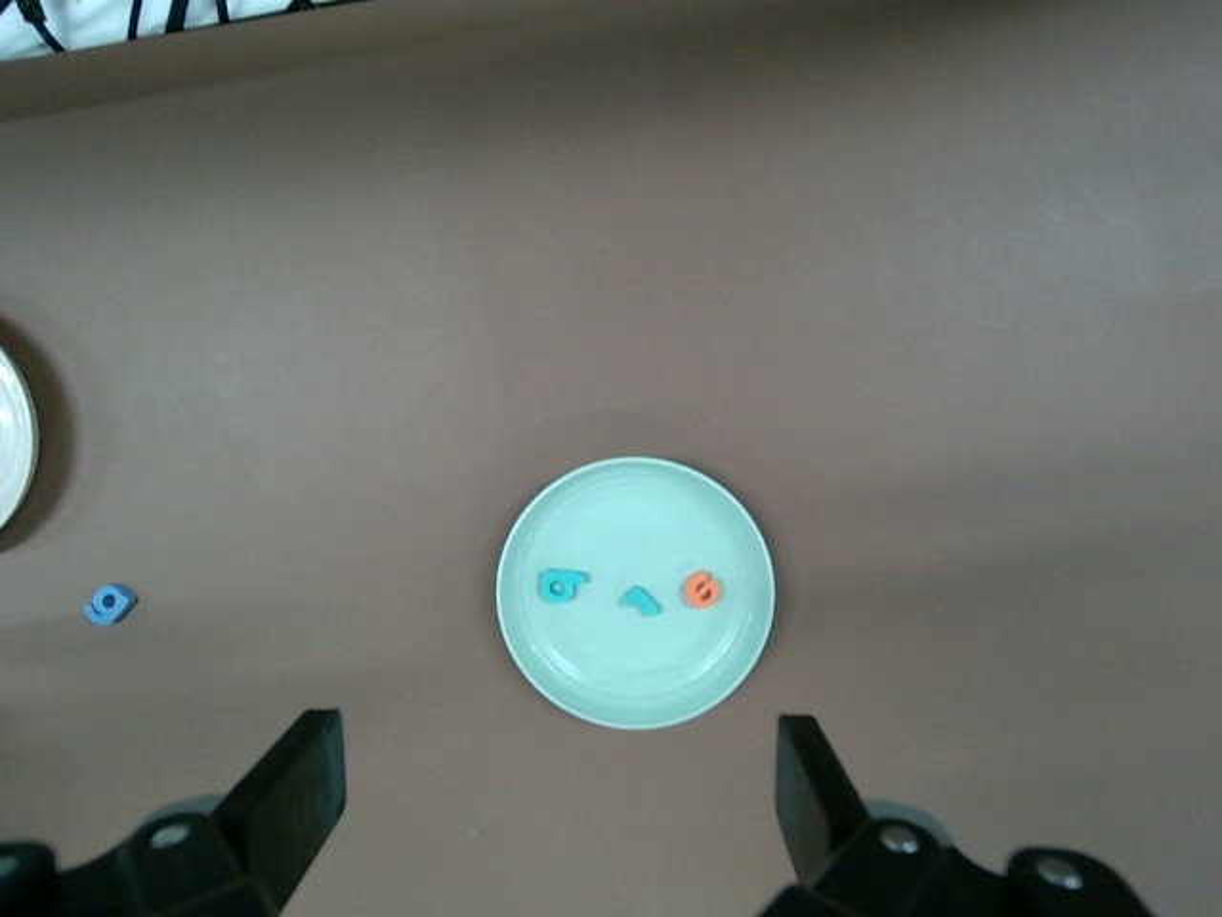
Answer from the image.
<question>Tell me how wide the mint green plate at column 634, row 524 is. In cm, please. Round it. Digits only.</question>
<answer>20</answer>
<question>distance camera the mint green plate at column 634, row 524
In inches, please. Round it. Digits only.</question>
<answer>22</answer>
